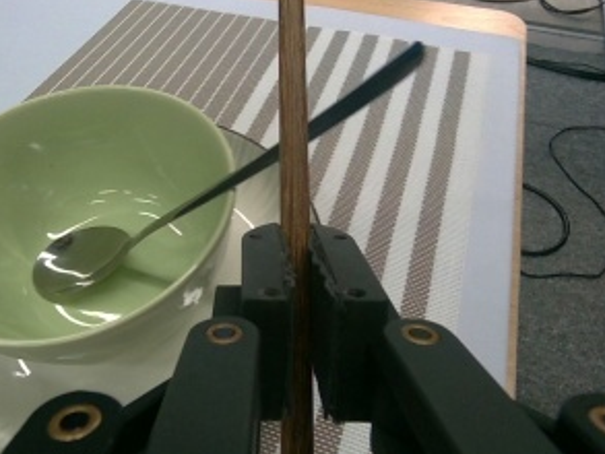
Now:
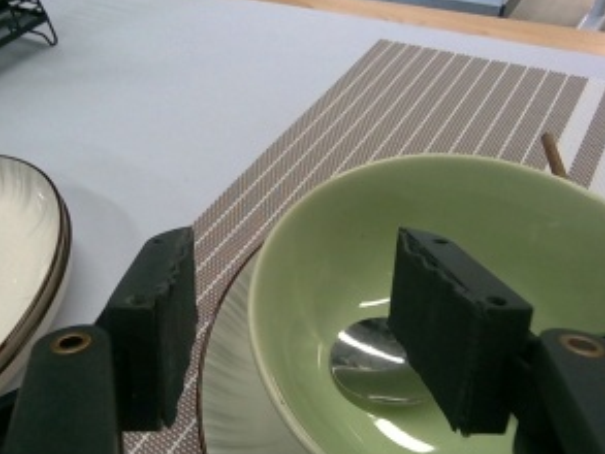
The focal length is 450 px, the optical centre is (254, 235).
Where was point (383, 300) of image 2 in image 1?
[90, 219]
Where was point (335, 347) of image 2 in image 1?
[38, 261]
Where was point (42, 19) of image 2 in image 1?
out of view
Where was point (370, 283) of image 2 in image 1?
[70, 206]
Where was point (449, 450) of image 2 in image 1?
[125, 320]
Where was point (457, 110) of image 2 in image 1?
[188, 59]
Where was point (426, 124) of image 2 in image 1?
[160, 73]
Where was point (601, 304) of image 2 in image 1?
[206, 187]
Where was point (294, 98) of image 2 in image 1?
[46, 59]
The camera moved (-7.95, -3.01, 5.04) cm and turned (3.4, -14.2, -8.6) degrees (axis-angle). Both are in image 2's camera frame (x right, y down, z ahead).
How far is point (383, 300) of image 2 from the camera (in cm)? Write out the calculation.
Match in image 1: (90, 219)
Lens distortion: small
With the camera's turn undone = (90, 219) rotated by (-3.4, 14.2, 8.6) degrees = (210, 231)
Disparity in x = 210 - 383 = -173 px
Pixels from centre = 210 - 254 = -44 px
Depth = (focal length * move right - pixels from centre * move ahead) / disparity = (450 * (-7.95) - (-44) * 5.04) / (-173) = (-3577.5 - (-221.76)) / (-173) = -3355.74 / (-173) = 19.4 cm
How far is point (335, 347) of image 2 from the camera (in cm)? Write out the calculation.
Match in image 1: (38, 261)
Lens distortion: small
With the camera's turn undone = (38, 261) rotated by (-3.4, 14.2, 8.6) degrees = (159, 263)
Disparity in x = 159 - 335 = -176 px
Pixels from centre = 159 - 254 = -95 px
Depth = (focal length * move right - pixels from centre * move ahead) / disparity = (450 * (-7.95) - (-95) * 5.04) / (-176) = (-3577.5 - (-478.8)) / (-176) = -3098.7 / (-176) = 17.6 cm
